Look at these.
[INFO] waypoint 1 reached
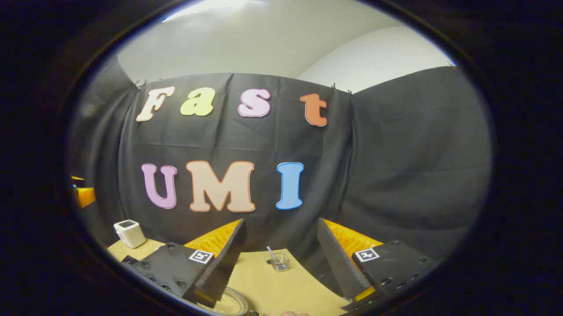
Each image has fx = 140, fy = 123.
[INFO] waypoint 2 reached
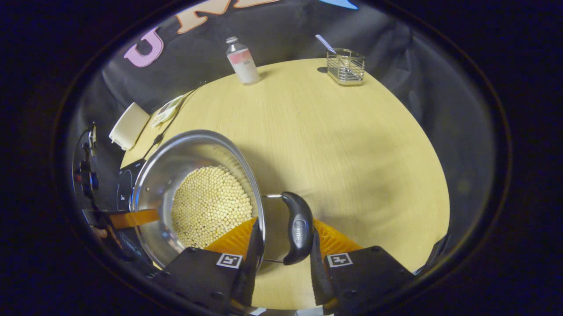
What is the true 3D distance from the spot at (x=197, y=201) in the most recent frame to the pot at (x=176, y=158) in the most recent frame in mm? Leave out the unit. 94
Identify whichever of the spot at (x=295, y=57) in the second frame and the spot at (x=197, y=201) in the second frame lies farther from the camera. spot at (x=295, y=57) in the second frame
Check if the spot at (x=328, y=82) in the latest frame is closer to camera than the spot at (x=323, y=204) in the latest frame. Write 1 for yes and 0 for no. 0
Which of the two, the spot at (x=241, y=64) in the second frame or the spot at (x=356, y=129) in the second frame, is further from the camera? spot at (x=241, y=64) in the second frame
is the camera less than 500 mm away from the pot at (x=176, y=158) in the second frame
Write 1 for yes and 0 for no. 1
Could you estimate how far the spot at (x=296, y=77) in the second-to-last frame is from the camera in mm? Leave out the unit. 2844
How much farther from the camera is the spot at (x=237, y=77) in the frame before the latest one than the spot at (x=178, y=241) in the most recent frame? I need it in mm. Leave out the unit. 737
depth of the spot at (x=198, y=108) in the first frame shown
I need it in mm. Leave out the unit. 784
